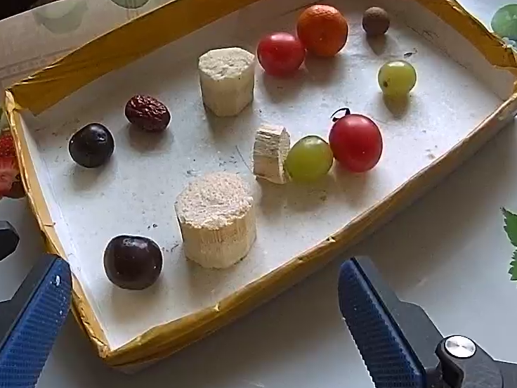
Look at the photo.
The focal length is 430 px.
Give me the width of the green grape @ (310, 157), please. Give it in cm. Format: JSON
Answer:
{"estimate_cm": 2.5}
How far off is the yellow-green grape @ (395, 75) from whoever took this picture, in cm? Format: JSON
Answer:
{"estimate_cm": 25.1}
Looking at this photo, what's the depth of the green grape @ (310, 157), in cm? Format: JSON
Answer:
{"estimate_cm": 22.1}
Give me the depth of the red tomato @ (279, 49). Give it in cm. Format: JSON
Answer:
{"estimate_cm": 27.4}
